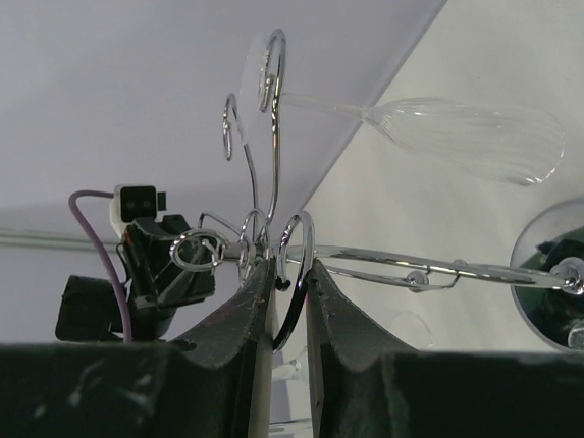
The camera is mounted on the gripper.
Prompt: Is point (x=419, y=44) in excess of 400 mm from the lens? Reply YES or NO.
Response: YES

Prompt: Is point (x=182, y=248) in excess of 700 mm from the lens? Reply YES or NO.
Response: NO

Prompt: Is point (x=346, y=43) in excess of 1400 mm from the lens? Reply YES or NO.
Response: NO

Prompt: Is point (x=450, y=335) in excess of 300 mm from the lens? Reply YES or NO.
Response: YES

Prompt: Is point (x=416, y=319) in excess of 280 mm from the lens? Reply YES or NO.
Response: YES

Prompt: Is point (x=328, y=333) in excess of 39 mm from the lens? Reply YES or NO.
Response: YES

